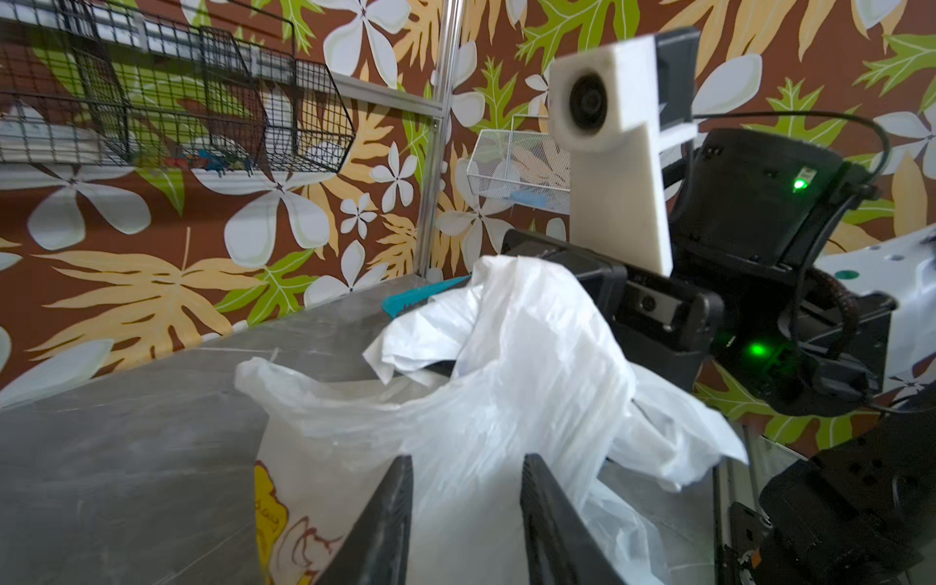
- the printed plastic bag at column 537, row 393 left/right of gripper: Right.
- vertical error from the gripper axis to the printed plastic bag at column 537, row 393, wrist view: Up by 1.8 cm.
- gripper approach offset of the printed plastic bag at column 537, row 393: 1.2 cm.
